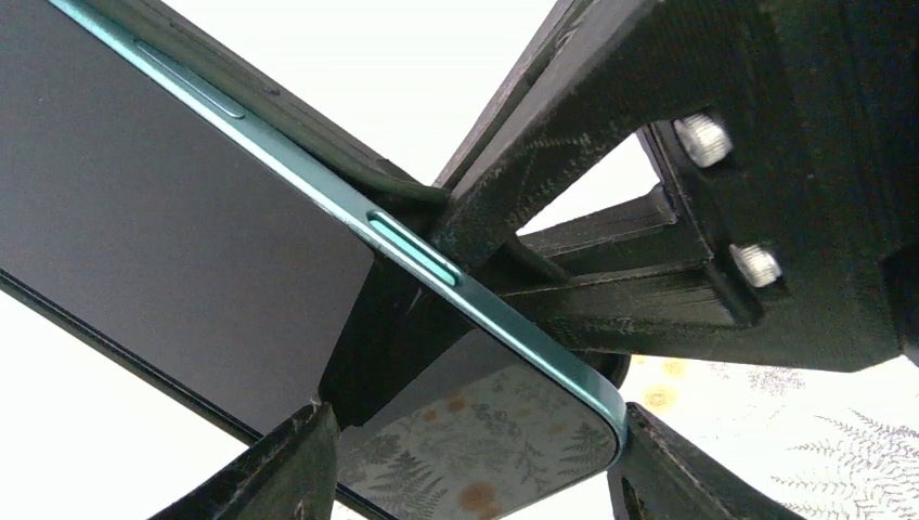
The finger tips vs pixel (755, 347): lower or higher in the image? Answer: Lower.
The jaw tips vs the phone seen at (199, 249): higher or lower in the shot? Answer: Lower.
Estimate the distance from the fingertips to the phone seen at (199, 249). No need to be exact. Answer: Approx. 62 millimetres.
